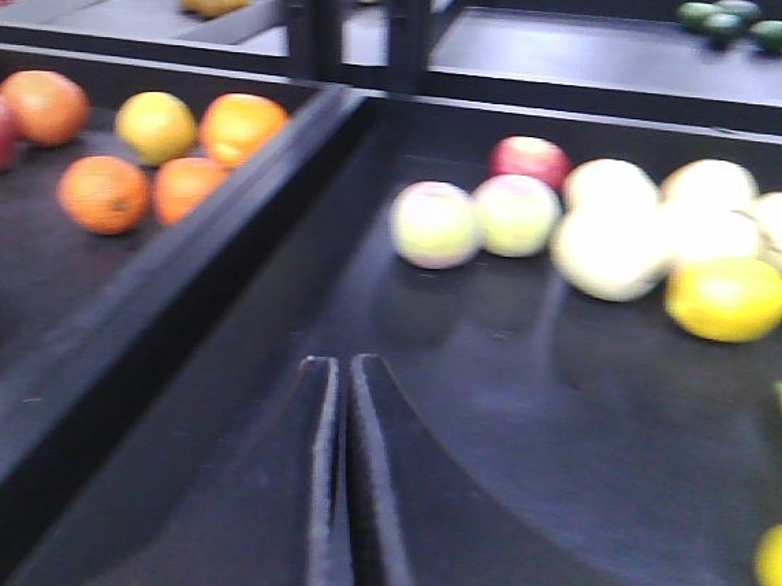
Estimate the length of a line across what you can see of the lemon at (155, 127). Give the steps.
Physical span ≈ 7.8 cm
Edges: (133, 149), (183, 102)
Span in pixels = √((183 − 133)² + (149 − 102)²) = 69 px
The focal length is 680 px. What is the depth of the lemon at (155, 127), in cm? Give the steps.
Distance = focal length × physical span ÷ span in pixels = 680 × 7.8 ÷ 69 = 76.9 cm
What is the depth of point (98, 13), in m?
1.45
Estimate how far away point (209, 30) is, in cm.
121.0
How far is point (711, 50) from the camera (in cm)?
124.8
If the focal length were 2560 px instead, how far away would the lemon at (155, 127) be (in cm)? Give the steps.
Distance = focal length × physical span ÷ span in pixels = 2560 × 7.8 ÷ 69 = 289.4 cm
